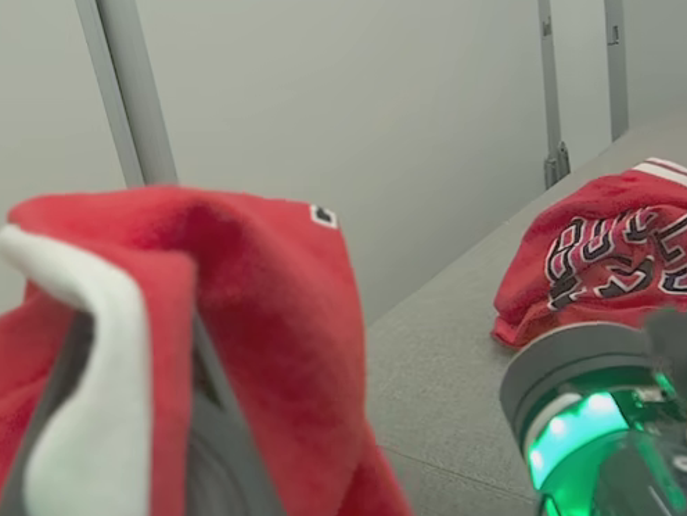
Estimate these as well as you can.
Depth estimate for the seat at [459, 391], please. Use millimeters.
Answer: Looks like 586 millimeters.
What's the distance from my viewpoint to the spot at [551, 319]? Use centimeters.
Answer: Looks like 57.4 centimeters.
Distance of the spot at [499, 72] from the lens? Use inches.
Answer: 56.9 inches, roughly.
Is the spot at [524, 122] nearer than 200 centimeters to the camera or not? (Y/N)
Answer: Y
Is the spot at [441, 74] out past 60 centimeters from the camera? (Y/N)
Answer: Y
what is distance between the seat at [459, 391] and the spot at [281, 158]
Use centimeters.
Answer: Around 47.6 centimeters.
